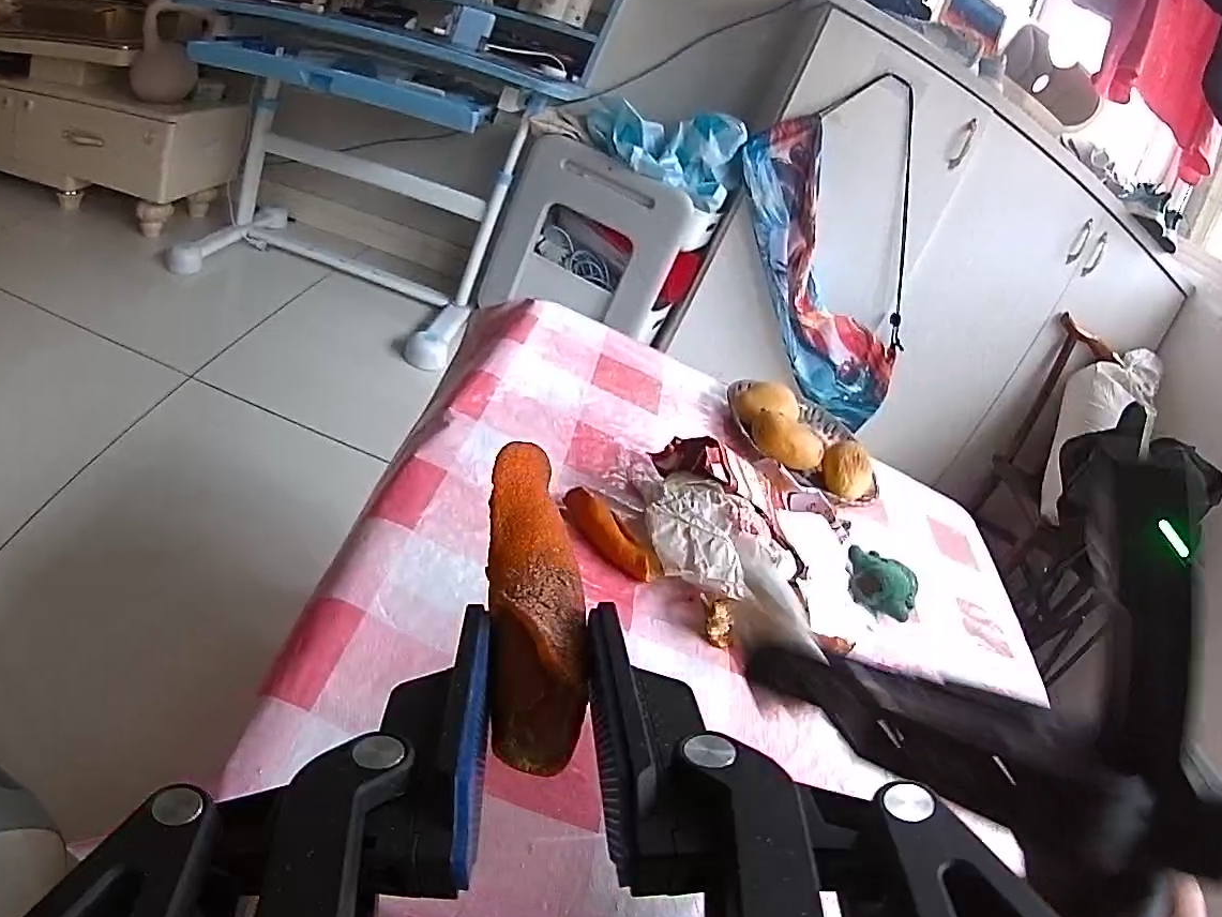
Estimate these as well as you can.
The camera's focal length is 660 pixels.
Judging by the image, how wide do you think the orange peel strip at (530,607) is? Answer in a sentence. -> To fit around the orange peel strip at (530,607), the fingers should spread 0.7 in.
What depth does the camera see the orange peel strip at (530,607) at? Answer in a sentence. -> The distance between the lens and the orange peel strip at (530,607) is 4.5 in.
